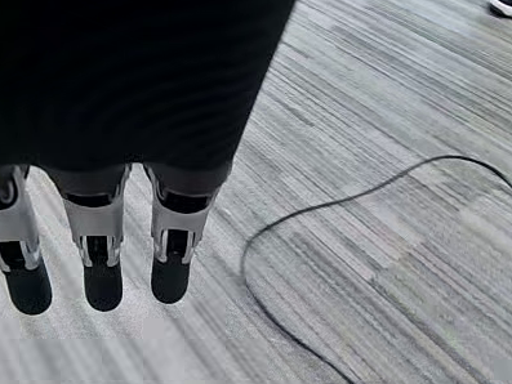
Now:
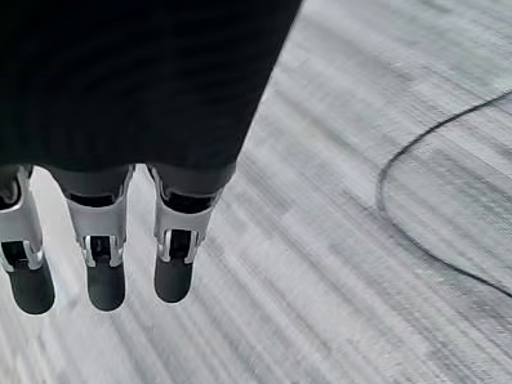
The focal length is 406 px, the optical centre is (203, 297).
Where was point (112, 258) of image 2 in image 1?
on the gripper
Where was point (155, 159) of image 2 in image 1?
on the gripper
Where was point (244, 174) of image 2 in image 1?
hidden
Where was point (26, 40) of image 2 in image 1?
on the gripper
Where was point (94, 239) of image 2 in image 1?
on the gripper
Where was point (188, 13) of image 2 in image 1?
on the gripper
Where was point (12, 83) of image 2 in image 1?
on the gripper
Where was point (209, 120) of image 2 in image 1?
on the gripper
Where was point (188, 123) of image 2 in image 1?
on the gripper
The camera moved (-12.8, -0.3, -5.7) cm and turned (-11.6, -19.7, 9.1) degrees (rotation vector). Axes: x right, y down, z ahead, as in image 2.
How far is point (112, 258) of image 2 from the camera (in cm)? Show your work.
Same point in image 1: it moves with the camera, so can't triangulate
Estimated depth ~ 15.0 cm
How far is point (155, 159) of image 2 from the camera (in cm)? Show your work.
Same point in image 1: it moves with the camera, so can't triangulate
Estimated depth ~ 7.4 cm
